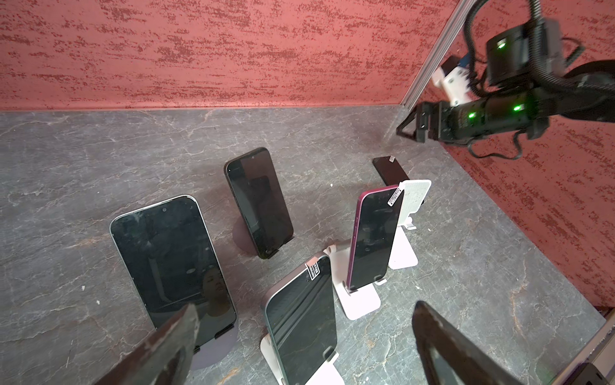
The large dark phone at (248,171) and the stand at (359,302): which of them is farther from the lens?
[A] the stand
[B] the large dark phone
A
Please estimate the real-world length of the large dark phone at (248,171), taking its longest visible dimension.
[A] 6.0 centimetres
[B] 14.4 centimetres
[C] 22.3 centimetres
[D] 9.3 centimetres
B
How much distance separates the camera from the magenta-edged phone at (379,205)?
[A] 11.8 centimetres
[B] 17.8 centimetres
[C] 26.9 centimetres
C
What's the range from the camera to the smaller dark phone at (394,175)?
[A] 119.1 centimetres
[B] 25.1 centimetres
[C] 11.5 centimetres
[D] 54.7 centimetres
D
